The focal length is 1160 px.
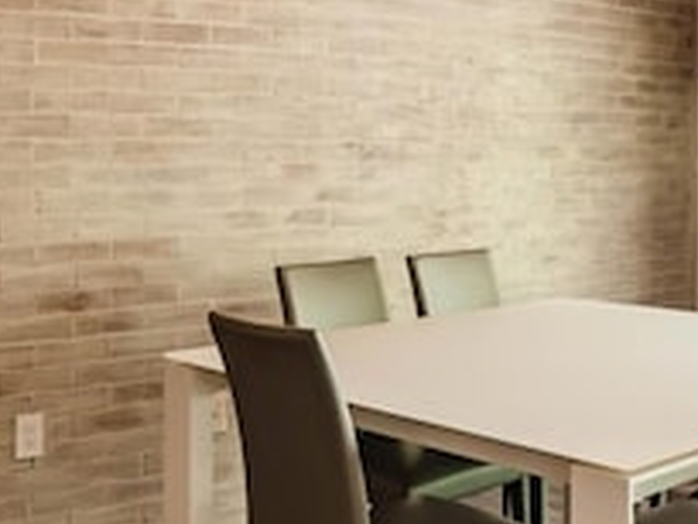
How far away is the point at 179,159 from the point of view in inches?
147

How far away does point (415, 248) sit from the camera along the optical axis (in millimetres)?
4259

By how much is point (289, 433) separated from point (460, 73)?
7.74 feet

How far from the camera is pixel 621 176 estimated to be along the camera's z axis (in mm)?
4899

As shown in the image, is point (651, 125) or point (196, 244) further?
point (651, 125)

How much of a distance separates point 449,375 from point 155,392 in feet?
4.55

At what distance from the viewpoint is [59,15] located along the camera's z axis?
11.5 ft

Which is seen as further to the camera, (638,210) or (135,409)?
(638,210)

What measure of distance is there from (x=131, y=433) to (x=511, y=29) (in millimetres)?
2034

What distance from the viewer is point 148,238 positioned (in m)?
3.70

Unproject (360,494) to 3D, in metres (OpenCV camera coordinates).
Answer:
(0.03, 0.42, 2.19)

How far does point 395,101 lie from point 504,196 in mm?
642

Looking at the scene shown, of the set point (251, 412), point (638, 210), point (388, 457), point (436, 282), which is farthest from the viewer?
point (638, 210)

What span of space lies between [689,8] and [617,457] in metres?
3.66

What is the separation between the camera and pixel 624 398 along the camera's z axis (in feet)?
7.80

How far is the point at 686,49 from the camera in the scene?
5.12 metres

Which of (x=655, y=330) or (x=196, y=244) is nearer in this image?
(x=655, y=330)

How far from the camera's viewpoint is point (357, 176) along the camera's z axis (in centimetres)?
409

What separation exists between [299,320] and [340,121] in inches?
37.7

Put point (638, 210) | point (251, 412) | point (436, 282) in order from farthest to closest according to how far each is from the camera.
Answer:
point (638, 210) > point (436, 282) > point (251, 412)

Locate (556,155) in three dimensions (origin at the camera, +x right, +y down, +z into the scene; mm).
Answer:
(847, -431, 4662)

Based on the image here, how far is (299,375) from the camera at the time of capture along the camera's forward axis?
217cm

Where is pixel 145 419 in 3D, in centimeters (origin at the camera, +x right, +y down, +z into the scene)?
(-59, 47, 376)
